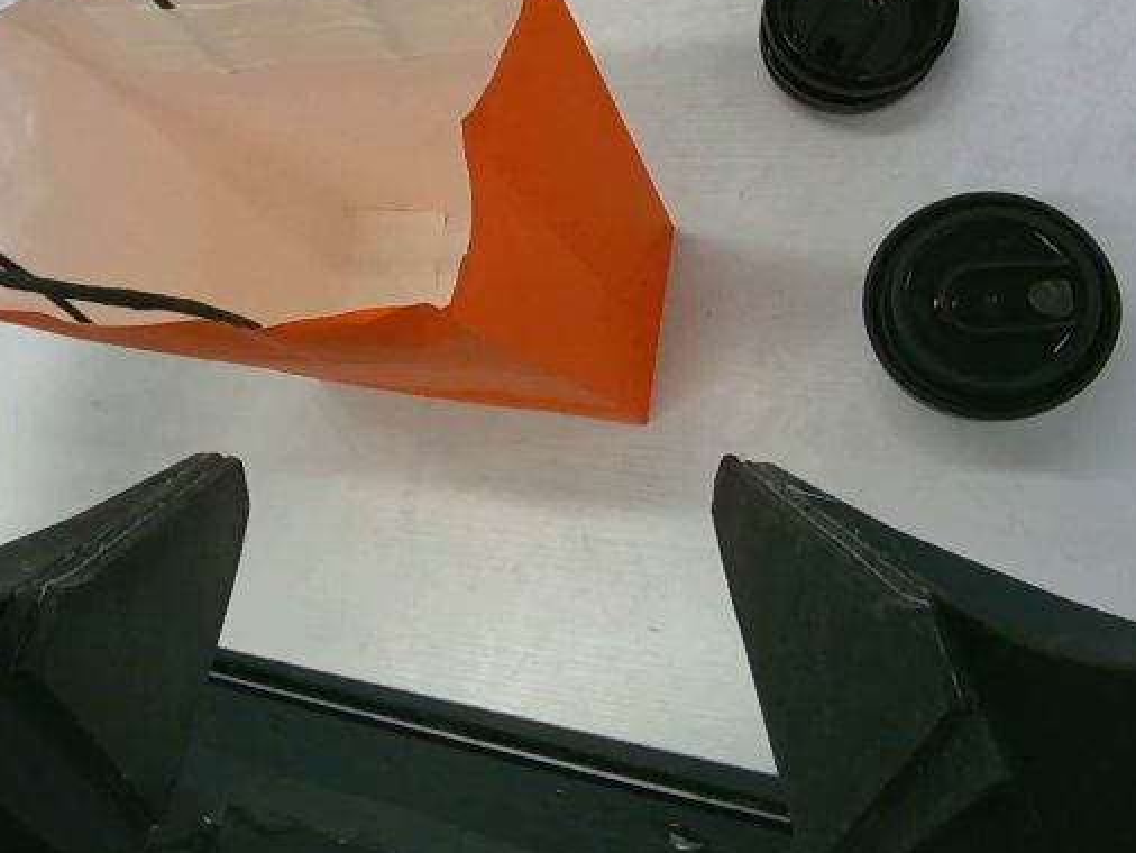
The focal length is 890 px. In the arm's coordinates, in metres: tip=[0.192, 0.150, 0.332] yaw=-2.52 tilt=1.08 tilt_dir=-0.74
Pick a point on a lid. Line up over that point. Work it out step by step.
Lid: pixel (991, 297)
Where the gripper would land: (706, 466)
Error right in the picture ≈ 0.119 m
Error up in the picture ≈ 0.059 m
Picture right, in the arm's axes = (cos(yaw), sin(yaw)) = (cos(-2.52), sin(-2.52)) = (-0.813, -0.582)
Picture up, in the arm's axes = (-sin(yaw), cos(yaw)) = (0.582, -0.813)
Move = error right × picture right + error up × picture up = 0.119 × (-0.813, -0.582) + 0.059 × (0.582, -0.813) = (-0.062, -0.117) m
Goal = tip + move = (0.192, 0.150) + (-0.062, -0.117) = (0.130, 0.033) m
Distance to move = √((-0.062)² + (-0.117)²) = 0.132 m
Lined up to begin with (within 0.02 m)? 0.132 ≥ 0.02, so no
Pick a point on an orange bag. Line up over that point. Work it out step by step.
Orange bag: pixel (387, 180)
Where the gripper would land: (706, 466)
Error right in the picture ≈ -0.152 m
Error up in the picture ≈ 0.150 m
Picture right, in the arm's axes = (cos(yaw), sin(yaw)) = (cos(-2.52), sin(-2.52)) = (-0.813, -0.582)
Picture up, in the arm's axes = (-sin(yaw), cos(yaw)) = (0.582, -0.813)
Move = error right × picture right + error up × picture up = -0.152 × (-0.813, -0.582) + 0.150 × (0.582, -0.813) = (0.211, -0.033) m
Goal = tip + move = (0.192, 0.150) + (0.211, -0.033) = (0.403, 0.117) m
Distance to move = √(0.211² + (-0.033)²) = 0.214 m
Lined up to begin with (within 0.02 m)? 0.214 ≥ 0.02, so no
